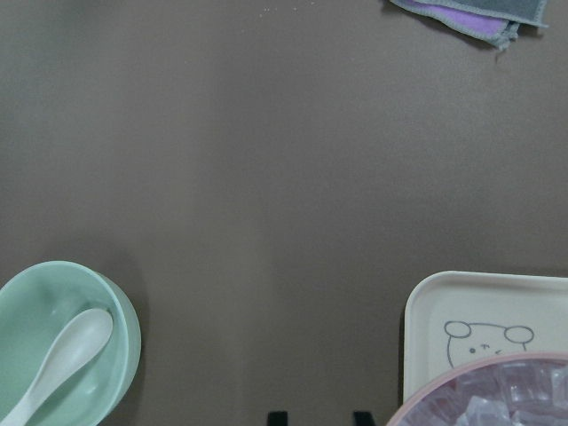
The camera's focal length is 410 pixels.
Question: How much distance separates the camera from the spot at x=137, y=290? Use mm. A rough figure will do.
Answer: ~367 millimetres.

Question: what is distance of the spot at x=19, y=65 to the camera
Use mm. A rough figure will do.
Answer: ~449 millimetres.

Question: Would you say the spot at x=508, y=270 lies more than 710 millimetres from where the camera is? (yes/no)
Answer: No.

Question: Looking at this photo, what's the depth of the spot at x=371, y=202? Use mm. A rough figure will do.
Answer: ~338 millimetres.

Question: Find the real distance, not the image one, between the spot at x=137, y=290 and the spot at x=508, y=270. Use mm. A rough figure will do.
Answer: ~306 millimetres.

Question: distance camera the spot at x=335, y=109
Use mm. A rough figure will do.
Answer: ~361 millimetres.

